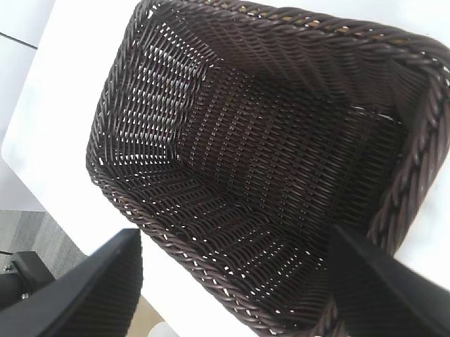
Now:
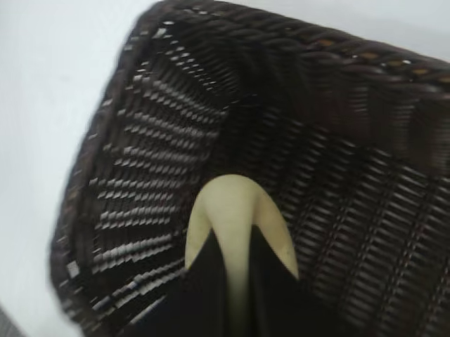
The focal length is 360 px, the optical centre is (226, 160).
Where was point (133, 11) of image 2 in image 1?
hidden
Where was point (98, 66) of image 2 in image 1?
hidden
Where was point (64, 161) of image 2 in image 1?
hidden
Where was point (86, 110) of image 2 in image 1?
hidden
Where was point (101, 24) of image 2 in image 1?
hidden
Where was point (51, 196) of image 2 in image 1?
hidden
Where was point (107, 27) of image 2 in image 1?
hidden
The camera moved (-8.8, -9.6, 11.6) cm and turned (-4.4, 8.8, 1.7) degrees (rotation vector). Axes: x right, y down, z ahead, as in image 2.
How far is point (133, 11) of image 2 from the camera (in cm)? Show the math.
Same point in image 1: hidden, so can't triangulate
Depth by eye ≈ 34.6 cm
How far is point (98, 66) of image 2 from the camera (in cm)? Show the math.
Same point in image 1: hidden, so can't triangulate
Depth by eye ≈ 35.8 cm
